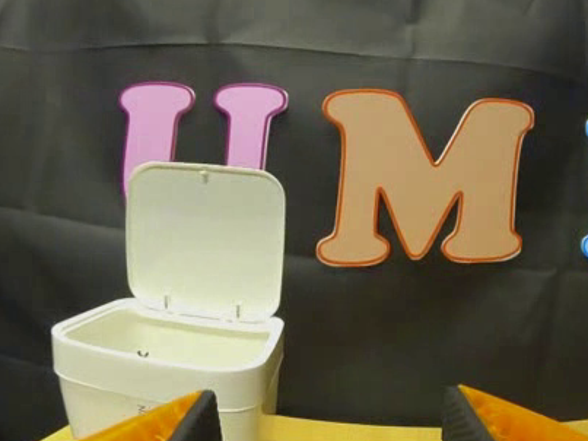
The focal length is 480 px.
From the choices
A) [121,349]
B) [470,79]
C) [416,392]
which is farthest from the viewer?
[416,392]

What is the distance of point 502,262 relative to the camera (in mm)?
675

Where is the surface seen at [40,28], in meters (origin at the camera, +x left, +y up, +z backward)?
(0.536, 0.426, -0.766)

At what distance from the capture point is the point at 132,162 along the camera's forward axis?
76.1 cm

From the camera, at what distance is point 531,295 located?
0.672 meters

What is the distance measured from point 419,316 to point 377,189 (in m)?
0.243

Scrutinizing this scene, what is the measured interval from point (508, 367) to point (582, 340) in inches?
5.55

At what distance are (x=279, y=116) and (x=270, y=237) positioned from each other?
28.1 cm

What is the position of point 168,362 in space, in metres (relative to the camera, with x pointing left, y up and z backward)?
(0.105, -0.134, -0.356)

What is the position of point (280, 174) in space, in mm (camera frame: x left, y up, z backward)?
(21, 80, -707)

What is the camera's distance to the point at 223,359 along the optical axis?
1.743 feet

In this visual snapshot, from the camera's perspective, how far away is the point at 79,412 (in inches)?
14.97

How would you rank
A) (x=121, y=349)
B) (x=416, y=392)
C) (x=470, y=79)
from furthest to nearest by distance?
1. (x=416, y=392)
2. (x=470, y=79)
3. (x=121, y=349)

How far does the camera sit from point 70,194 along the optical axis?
2.536 feet

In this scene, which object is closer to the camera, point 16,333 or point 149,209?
point 149,209

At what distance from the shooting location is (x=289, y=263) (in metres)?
0.721

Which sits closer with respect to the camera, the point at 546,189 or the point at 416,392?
the point at 546,189

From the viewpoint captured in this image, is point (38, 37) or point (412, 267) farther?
point (38, 37)

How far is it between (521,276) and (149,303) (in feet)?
1.825

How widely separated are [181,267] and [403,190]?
34.4 cm

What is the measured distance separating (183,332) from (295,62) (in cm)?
48.6

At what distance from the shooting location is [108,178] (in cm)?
77.0

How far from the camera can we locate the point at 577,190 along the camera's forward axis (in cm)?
64.0
